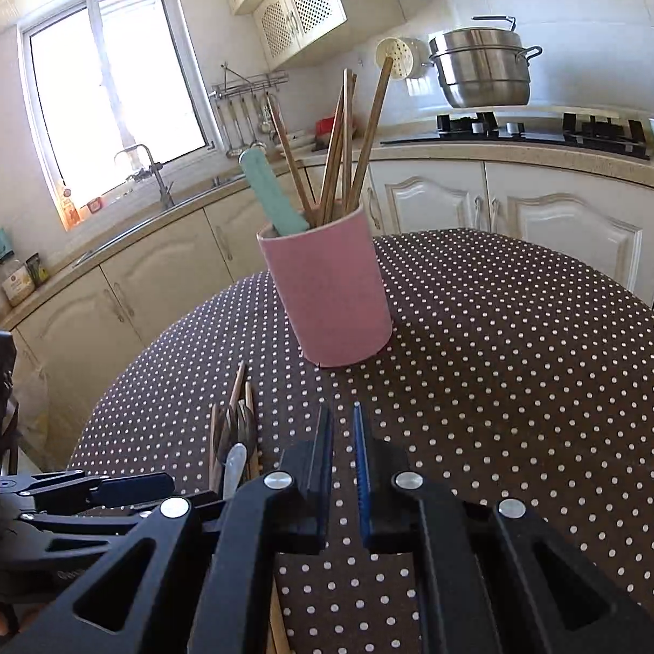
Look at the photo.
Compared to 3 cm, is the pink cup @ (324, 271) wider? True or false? true
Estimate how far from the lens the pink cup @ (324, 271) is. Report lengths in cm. Close to 21.4 cm.
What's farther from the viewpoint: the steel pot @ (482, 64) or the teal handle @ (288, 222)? It would be the steel pot.
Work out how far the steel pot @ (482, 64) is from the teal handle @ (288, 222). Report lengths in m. About 0.818 m apart.
